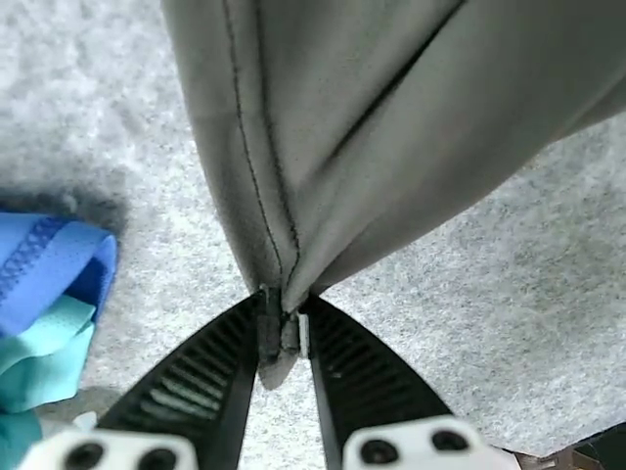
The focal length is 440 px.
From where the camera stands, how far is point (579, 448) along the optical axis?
257 mm

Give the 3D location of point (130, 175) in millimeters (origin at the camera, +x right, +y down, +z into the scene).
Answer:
(-51, -16, 133)

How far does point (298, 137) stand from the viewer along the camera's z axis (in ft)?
0.419

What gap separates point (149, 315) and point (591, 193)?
16.5 centimetres

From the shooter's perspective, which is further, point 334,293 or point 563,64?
point 334,293

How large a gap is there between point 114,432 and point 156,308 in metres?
0.090

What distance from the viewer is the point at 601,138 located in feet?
0.473

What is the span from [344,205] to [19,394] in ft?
0.438

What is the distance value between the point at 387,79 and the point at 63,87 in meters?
0.086

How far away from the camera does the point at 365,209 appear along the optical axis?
0.137m

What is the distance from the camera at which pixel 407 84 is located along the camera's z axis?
122 mm

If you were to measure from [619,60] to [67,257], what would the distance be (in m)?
0.160

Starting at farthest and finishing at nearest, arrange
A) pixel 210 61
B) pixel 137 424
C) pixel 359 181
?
pixel 359 181 → pixel 210 61 → pixel 137 424

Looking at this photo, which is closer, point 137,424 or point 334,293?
point 137,424

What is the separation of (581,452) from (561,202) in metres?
0.185

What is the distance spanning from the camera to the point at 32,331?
5.02 inches

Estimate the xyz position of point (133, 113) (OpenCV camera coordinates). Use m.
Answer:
(-0.046, -0.032, 0.122)

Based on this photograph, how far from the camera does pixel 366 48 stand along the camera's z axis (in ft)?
0.382

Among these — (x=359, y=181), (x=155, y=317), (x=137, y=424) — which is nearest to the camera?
(x=137, y=424)

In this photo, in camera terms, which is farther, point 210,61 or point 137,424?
point 210,61

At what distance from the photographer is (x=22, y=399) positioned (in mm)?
160

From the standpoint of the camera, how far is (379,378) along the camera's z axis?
3.66 inches

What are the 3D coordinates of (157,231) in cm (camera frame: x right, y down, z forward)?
(-4.7, 0.1, 14.5)
